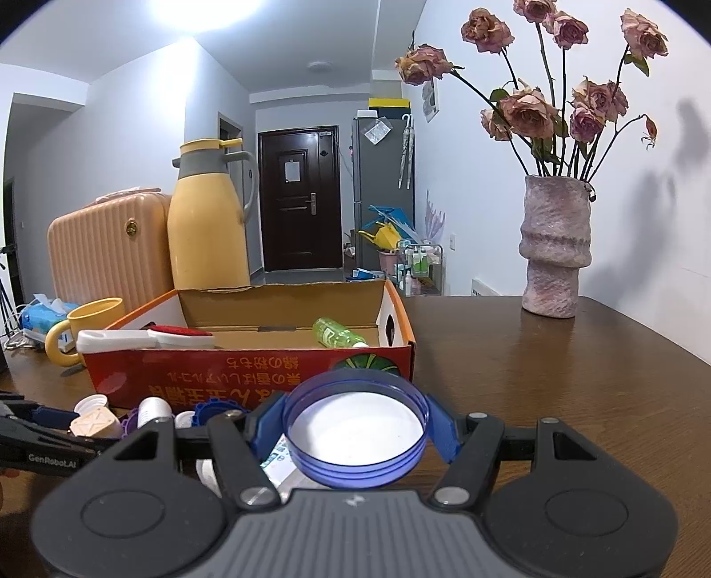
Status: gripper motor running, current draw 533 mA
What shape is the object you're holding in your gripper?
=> It is round, like a flat disc or short cylinder.
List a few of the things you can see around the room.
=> Flowers, vase, suitcase, jug, mug, box, door
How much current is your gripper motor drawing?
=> My gripper motor is drawing 533 mA.
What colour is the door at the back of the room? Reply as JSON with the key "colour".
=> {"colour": "dark brown"}
What is the depth separation between the spot at (356, 438) and the spot at pixel (489, 114), the farther of the two in feet?
=> 1.2 ft
How far is it from the spot at pixel (309, 174) over to the spot at (356, 438) in feet?
=> 15.7 ft
